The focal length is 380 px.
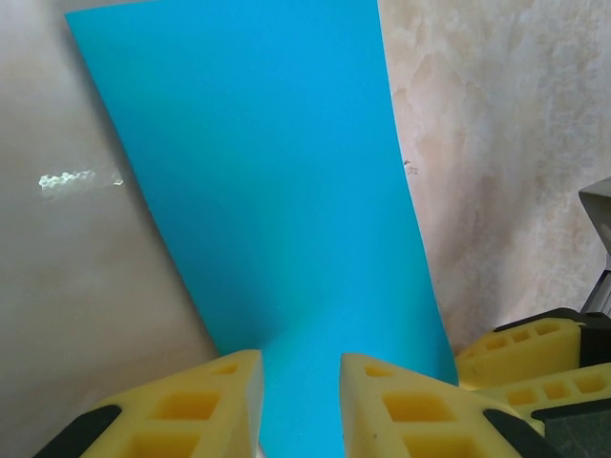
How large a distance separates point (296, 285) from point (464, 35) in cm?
14.5

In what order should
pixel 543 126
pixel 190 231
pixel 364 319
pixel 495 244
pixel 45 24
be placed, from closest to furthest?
pixel 45 24, pixel 190 231, pixel 364 319, pixel 495 244, pixel 543 126

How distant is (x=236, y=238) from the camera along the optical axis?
0.318 feet

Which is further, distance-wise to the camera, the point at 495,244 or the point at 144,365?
the point at 495,244

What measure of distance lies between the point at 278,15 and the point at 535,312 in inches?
11.51

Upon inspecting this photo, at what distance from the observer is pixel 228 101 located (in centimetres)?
9.3

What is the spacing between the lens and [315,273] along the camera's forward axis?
4.57 inches

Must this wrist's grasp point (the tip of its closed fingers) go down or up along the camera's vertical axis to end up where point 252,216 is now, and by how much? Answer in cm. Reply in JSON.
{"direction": "up", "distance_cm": 3.9}

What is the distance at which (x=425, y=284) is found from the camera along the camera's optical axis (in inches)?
6.42

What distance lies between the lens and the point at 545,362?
16.0 cm

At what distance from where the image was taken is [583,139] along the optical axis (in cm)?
33.9

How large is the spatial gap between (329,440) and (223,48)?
0.12m

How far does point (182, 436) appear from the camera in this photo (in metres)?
0.06

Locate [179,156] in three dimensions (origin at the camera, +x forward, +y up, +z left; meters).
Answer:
(0.086, 0.017, 0.027)

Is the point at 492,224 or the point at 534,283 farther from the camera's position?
the point at 534,283

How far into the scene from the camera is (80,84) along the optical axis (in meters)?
0.07

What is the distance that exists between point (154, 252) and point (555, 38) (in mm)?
307

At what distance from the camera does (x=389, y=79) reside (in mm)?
137

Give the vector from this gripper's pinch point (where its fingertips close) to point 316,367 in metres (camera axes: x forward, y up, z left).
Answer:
(0.026, -0.009, -0.005)

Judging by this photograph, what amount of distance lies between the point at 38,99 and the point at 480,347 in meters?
0.19

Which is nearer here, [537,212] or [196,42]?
[196,42]

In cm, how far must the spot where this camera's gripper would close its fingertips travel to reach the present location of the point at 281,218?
4.0

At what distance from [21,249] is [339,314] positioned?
0.292 ft

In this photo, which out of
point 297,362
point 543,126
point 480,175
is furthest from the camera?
point 543,126

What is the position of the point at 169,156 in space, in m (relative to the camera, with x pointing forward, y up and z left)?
(0.084, 0.017, 0.029)

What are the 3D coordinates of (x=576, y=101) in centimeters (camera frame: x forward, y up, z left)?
(31.0, 10.9, -23.1)

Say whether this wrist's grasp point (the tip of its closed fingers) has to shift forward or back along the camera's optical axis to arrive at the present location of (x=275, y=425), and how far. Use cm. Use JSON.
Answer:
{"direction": "forward", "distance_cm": 1.7}
